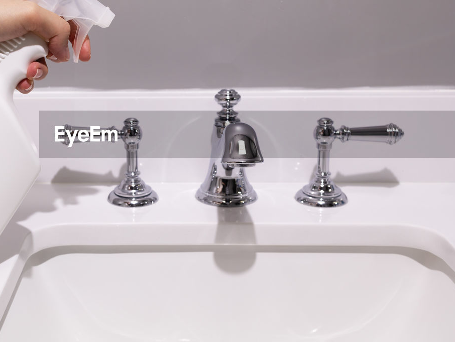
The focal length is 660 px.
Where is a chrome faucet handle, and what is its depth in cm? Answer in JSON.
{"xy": [324, 146], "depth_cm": 70.1}
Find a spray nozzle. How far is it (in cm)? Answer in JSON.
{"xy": [64, 2], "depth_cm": 60.1}
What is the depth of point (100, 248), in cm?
67.2
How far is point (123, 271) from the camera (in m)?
0.673
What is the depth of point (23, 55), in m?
0.574
